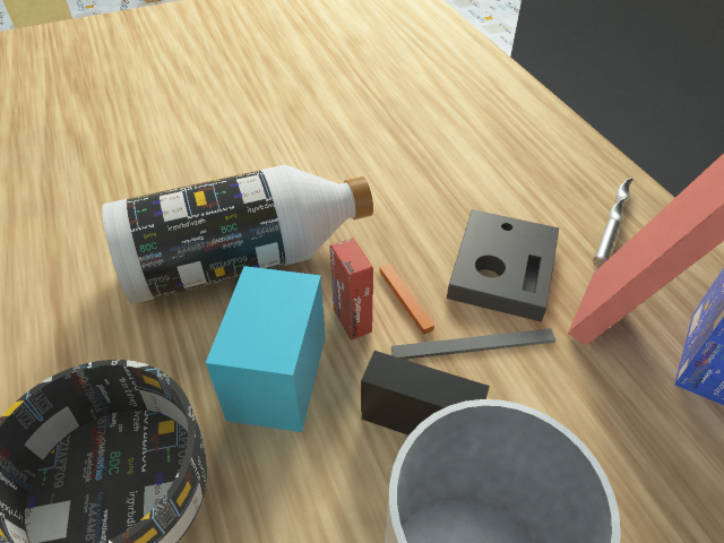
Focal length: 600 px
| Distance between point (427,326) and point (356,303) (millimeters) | 56 |
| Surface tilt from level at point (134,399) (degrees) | 84 |
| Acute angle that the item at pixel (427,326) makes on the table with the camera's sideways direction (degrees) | 63 |
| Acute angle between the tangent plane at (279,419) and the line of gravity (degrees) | 0 |
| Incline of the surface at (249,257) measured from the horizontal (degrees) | 87 |
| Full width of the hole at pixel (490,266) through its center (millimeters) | 21 |
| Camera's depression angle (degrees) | 48 |
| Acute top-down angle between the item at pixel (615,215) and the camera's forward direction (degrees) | 27 |
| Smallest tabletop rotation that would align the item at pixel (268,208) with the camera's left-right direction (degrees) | 20 |
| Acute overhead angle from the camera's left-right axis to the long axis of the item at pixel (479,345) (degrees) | 8 |
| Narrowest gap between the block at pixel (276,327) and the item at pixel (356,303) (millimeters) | 14 |
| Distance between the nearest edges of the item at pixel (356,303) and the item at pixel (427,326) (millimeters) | 29 |
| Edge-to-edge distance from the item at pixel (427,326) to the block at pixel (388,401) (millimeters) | 51 |
